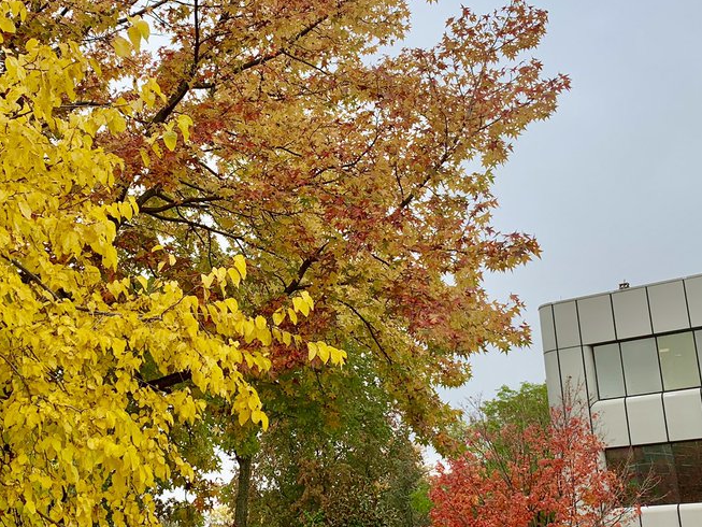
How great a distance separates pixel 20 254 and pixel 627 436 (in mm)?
26211

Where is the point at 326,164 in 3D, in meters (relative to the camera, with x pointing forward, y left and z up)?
(8.10, 0.25, 0.97)

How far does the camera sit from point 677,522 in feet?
85.8

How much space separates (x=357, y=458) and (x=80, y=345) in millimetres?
31967

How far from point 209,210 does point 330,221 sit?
1819mm

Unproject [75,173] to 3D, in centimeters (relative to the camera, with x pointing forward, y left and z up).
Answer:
(426, 144, 47)

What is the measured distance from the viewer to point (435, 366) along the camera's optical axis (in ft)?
30.0

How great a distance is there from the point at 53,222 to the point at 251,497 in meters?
35.9

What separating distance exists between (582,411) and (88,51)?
926 inches

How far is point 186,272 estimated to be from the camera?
9361mm

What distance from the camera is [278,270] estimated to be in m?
9.02

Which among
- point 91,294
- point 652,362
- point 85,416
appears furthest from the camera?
point 652,362

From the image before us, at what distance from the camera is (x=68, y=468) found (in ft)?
13.4

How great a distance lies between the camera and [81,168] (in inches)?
164

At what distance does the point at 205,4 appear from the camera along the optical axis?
24.1 ft

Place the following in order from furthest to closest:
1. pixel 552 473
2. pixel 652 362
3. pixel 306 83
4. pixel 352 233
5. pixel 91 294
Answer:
pixel 652 362
pixel 552 473
pixel 306 83
pixel 352 233
pixel 91 294

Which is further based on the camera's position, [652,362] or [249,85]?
[652,362]

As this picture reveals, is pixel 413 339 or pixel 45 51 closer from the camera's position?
pixel 45 51

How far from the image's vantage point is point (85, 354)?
417 cm

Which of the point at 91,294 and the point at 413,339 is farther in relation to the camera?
the point at 413,339

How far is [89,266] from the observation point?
485cm

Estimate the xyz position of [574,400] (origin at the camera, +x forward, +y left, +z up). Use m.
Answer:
(27.50, -7.29, -4.50)

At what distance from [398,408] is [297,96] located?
4.12 metres
